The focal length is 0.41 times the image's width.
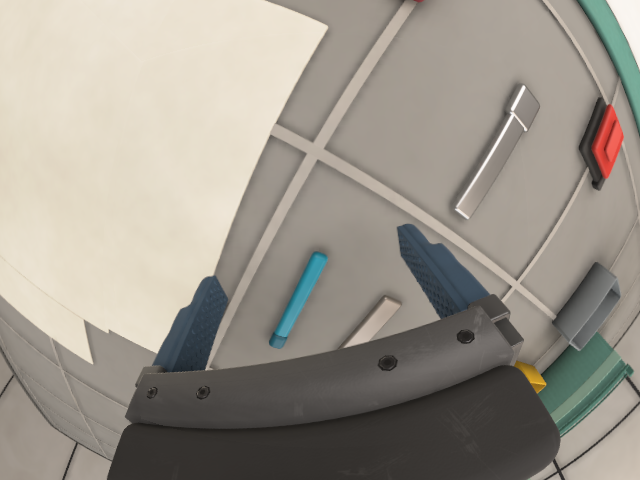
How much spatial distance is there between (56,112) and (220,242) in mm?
193

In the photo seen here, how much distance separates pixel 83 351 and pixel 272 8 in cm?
44.5

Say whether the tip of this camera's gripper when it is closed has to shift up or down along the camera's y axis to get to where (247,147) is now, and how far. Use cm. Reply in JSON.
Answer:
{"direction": "up", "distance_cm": 7.4}

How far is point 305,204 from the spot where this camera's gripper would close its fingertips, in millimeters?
49

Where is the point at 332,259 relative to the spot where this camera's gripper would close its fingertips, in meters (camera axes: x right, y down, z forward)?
(0.017, 0.000, 0.049)

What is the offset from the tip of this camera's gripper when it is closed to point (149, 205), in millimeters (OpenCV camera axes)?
(-120, -41, 15)

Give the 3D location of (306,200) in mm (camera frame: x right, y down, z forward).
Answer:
(-9, -27, 181)

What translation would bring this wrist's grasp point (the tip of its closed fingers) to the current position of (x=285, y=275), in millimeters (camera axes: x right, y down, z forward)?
(-19, 13, 53)

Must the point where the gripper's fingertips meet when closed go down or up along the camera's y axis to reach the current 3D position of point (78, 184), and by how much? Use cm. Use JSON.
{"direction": "up", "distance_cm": 6.2}

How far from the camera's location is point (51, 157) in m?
0.14

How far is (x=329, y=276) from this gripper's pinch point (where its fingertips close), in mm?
59

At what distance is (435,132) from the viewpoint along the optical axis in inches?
6.44

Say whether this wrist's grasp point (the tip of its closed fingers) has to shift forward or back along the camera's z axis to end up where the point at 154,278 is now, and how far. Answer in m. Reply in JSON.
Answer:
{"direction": "forward", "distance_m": 0.043}

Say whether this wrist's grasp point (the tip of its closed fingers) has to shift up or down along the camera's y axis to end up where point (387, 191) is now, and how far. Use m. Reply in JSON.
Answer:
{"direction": "up", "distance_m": 0.049}

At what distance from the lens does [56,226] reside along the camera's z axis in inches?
6.52

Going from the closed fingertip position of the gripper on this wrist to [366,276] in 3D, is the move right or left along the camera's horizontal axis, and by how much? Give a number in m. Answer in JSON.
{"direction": "right", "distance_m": 0.046}

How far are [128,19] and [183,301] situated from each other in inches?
9.26

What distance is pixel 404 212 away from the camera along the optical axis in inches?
7.45

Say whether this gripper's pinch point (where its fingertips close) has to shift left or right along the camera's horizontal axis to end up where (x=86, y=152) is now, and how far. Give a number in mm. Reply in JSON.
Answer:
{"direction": "left", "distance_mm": 177}

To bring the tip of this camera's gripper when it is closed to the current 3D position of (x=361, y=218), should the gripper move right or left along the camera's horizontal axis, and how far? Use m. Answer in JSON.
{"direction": "right", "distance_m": 0.038}
